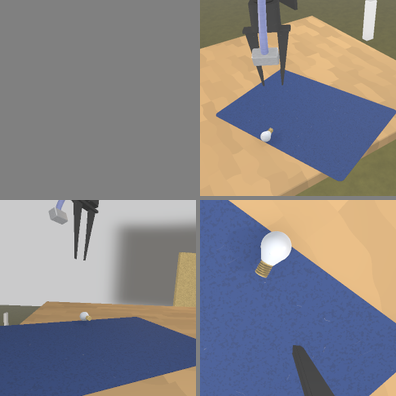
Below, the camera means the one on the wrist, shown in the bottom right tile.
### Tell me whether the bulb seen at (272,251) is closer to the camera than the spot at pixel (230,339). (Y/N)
Y.

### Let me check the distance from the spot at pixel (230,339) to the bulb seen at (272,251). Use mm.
104 millimetres.

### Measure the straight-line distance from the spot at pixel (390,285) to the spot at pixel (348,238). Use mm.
62 millimetres.

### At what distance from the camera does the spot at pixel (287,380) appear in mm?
321 millimetres.

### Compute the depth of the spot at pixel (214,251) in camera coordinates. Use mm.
250 millimetres.

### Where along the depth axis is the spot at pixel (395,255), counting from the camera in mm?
286 millimetres.

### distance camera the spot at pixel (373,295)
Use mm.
298 millimetres.

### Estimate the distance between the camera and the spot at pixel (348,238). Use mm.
270 millimetres.

